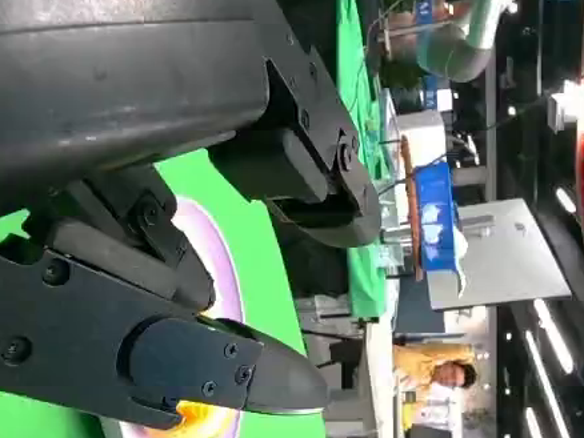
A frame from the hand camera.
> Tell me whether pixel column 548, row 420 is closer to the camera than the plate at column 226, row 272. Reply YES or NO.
NO.
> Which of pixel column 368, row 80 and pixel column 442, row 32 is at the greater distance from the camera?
Pixel column 442, row 32.
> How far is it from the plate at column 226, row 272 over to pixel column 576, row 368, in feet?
20.4 ft.
